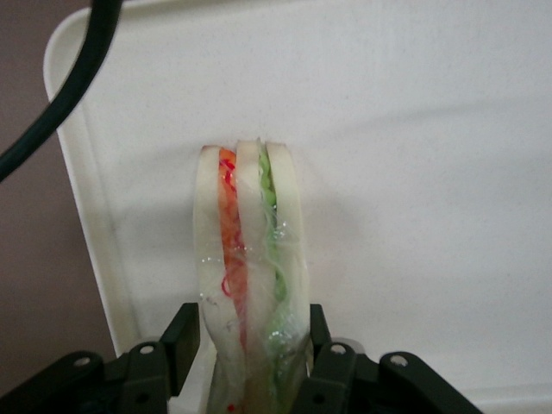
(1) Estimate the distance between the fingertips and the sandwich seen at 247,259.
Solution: 0.040 m
